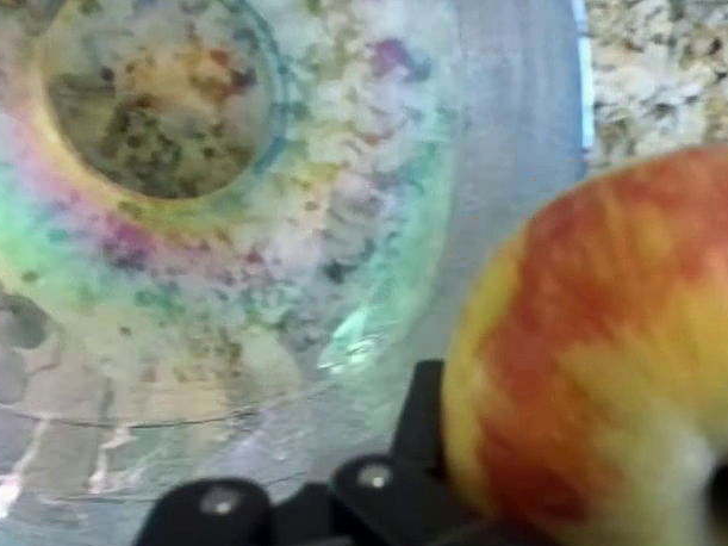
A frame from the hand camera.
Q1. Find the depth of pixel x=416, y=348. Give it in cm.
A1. 35.2 centimeters

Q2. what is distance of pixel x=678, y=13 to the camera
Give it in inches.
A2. 11.5 inches

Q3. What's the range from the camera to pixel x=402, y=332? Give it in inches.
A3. 13.7 inches

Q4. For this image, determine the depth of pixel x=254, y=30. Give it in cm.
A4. 32.0 centimeters

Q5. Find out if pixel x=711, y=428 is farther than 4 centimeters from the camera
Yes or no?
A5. yes

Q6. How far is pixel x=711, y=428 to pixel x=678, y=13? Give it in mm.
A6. 232 millimeters

